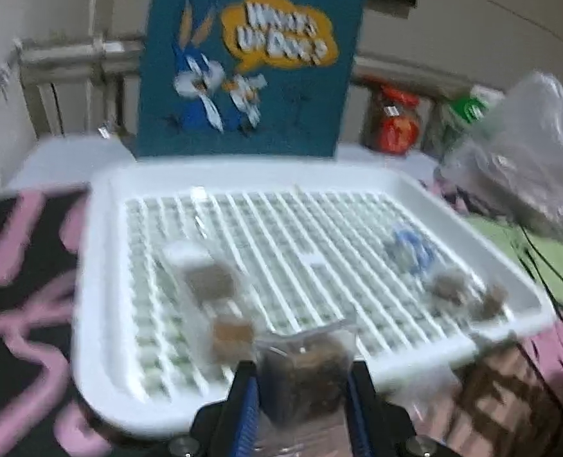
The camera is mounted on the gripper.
How far into the scene is the spot at (258, 108), counting from the camera, in m?
Answer: 0.476
What is the distance between the camera and the spot at (375, 18), in m?
Answer: 1.581
What is the depth value of the spot at (275, 263), in m?
Answer: 0.283
